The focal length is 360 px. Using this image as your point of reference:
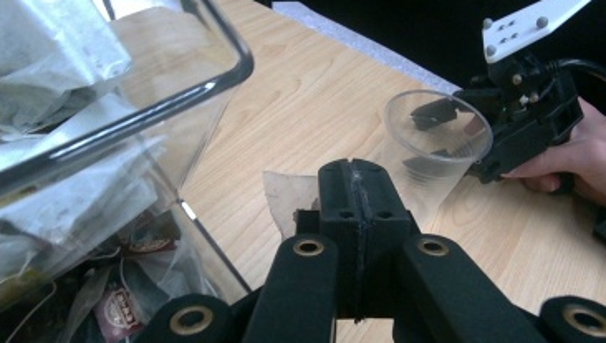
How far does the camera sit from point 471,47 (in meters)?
1.088

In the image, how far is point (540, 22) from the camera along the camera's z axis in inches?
8.76

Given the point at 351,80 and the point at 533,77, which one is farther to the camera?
the point at 351,80

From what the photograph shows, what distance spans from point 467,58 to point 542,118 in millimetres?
986

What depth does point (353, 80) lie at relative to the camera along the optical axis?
42.0cm

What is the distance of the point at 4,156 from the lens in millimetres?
98

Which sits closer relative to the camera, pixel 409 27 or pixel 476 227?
pixel 476 227

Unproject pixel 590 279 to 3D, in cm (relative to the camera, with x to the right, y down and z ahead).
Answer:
(22.5, 8.4, 26.8)

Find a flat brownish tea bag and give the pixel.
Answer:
(283, 198)

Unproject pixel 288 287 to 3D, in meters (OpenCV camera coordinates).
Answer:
(-0.002, 0.020, 0.063)

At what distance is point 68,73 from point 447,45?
1.252m

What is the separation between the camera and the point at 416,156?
21.1 centimetres

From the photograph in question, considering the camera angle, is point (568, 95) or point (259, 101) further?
point (259, 101)

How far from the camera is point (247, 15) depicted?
0.506 metres

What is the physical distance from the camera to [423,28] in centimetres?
119.3

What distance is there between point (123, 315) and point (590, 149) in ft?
1.025

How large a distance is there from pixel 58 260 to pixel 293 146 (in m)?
0.255

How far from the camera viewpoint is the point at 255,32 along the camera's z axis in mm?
475

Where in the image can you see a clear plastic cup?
(436, 136)
